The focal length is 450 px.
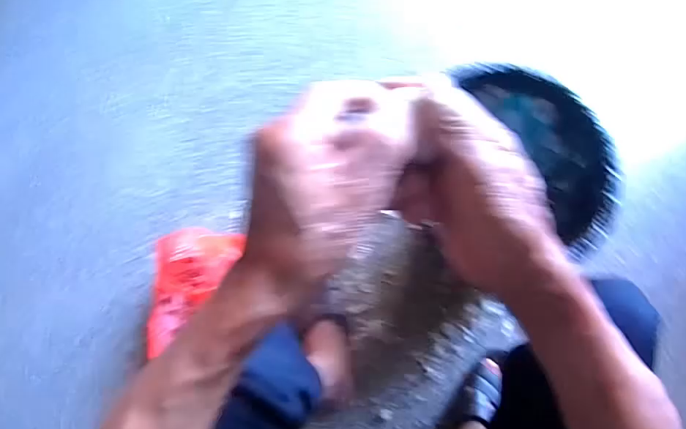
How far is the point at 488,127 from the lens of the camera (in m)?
0.25

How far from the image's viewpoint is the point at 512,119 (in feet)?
2.07

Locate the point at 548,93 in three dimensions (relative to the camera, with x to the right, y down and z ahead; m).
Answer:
(0.271, -0.170, 0.546)

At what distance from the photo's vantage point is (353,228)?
0.719 ft

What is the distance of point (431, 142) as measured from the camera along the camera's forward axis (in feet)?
0.76

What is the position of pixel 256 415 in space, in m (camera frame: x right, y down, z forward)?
(-0.071, 0.163, 0.339)

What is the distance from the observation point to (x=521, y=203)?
0.739 ft

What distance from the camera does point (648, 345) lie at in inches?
12.83

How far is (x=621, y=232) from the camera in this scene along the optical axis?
0.71 metres

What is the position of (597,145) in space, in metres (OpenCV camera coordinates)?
(0.325, -0.100, 0.515)

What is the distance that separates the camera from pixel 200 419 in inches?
9.23

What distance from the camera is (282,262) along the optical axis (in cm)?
21.6
